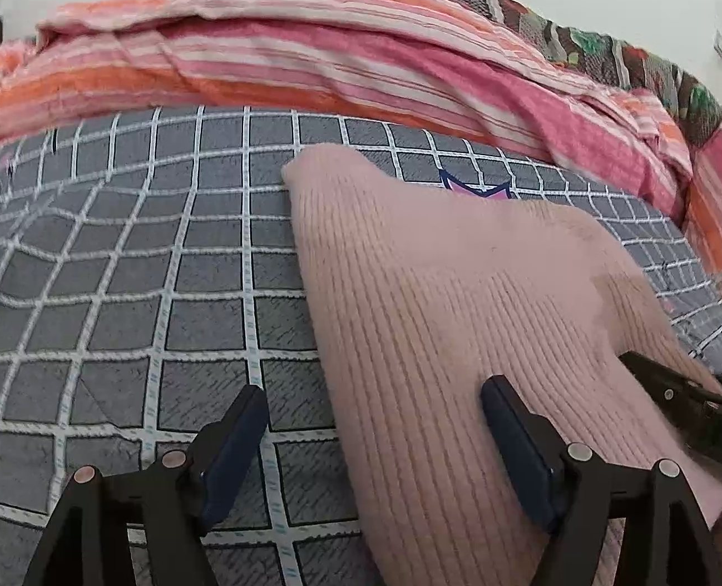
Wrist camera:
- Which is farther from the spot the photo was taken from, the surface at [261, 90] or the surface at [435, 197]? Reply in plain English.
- That's the surface at [261, 90].
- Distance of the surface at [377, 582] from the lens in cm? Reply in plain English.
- The camera is 7.9 centimetres from the surface at [377, 582].
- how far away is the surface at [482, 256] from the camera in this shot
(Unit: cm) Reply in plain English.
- Estimated at 17.1 centimetres.
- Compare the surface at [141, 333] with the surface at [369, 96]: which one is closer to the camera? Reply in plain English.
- Looks like the surface at [141, 333].
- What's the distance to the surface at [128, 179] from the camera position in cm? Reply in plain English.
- It's 22.2 centimetres away.
